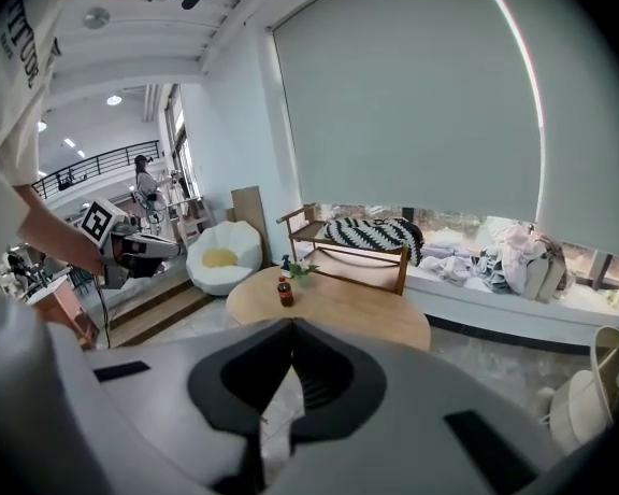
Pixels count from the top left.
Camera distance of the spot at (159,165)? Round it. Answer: 422 centimeters
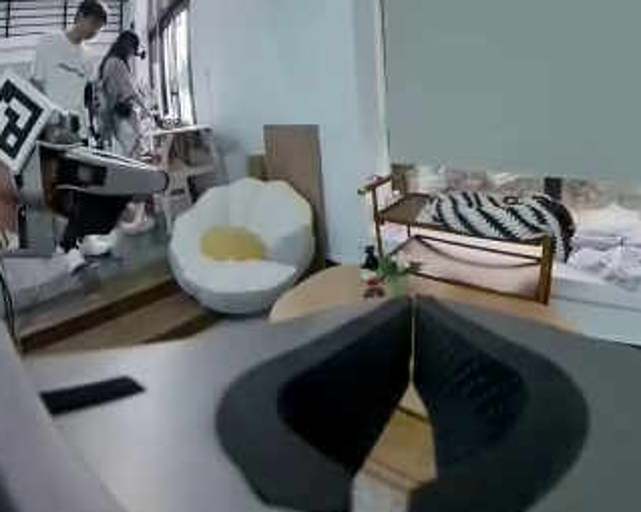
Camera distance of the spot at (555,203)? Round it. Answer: 83 centimeters
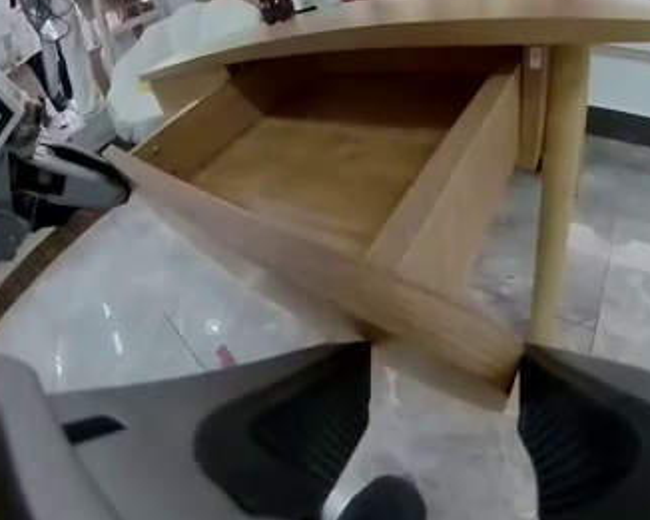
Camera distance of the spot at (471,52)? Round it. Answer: 25 centimeters
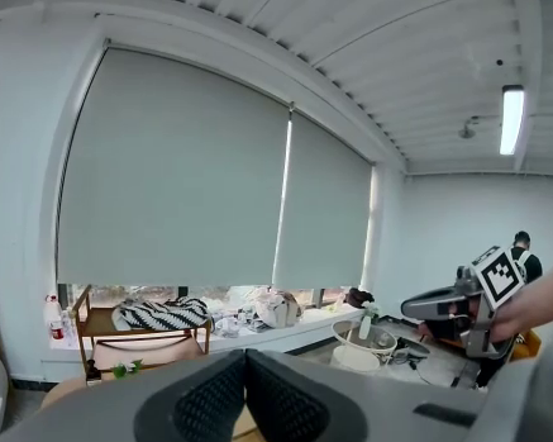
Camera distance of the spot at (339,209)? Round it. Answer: 241 centimeters
